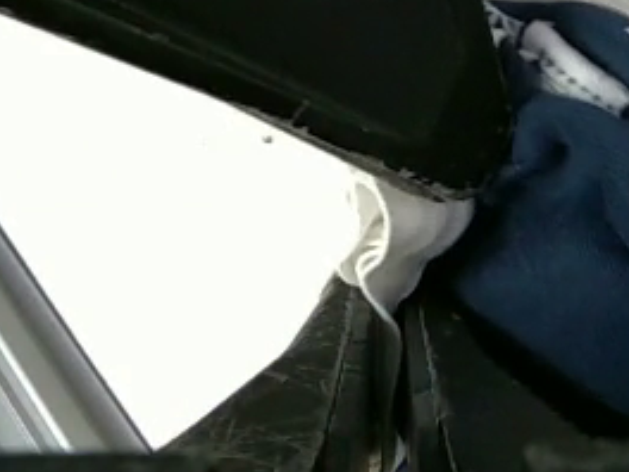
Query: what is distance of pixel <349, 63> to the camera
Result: 10.6 centimetres.
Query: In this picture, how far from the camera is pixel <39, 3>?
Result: 8.5 centimetres.
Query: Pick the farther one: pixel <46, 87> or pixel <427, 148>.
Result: Pixel <46, 87>.
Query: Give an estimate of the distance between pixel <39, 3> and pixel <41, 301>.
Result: 22.9 centimetres.
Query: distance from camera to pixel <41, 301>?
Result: 30.1 centimetres.
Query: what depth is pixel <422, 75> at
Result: 11.1 centimetres.
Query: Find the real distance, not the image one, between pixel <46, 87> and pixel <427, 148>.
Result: 15.0 centimetres.
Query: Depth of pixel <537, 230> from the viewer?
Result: 13.0 centimetres.
